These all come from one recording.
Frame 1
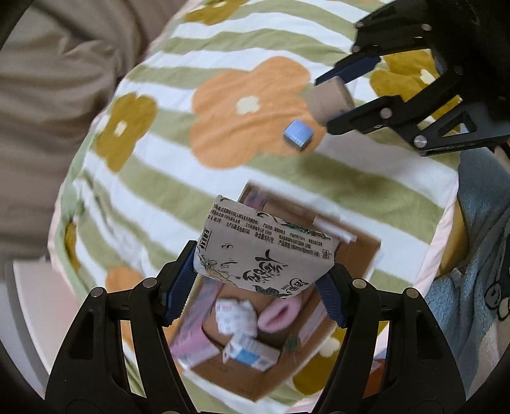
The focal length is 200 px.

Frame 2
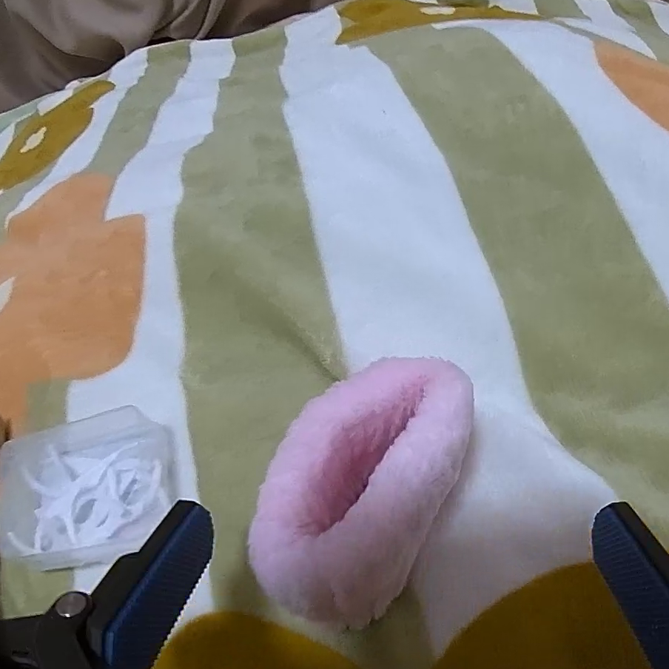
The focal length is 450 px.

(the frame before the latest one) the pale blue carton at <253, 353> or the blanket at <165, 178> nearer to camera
the pale blue carton
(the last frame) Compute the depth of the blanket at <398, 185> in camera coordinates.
about 20.0 cm
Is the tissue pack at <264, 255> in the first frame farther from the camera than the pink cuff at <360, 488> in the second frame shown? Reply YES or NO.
NO
